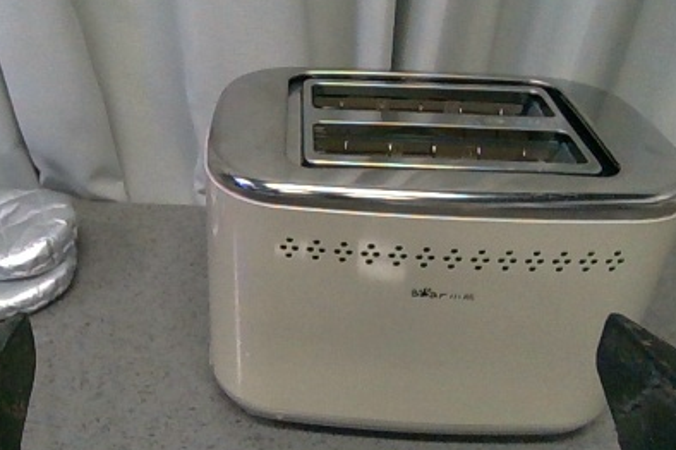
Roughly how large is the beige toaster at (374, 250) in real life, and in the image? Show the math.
True span ≈ 23.2 cm
Edges: (208, 245), (662, 261)
Apparent span = √((662 − 208)² + (261 − 245)²) = 454 px
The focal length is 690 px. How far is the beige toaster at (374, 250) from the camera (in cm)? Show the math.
Depth = focal length × true span ÷ apparent span = 690 × 23.2 ÷ 454 = 35.3 cm
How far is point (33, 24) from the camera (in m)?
0.538
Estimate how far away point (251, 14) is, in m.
0.532
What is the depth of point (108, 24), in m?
0.578
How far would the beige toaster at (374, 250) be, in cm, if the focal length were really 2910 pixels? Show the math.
Depth = focal length × true span ÷ apparent span = 2910 × 23.2 ÷ 454 = 148.7 cm
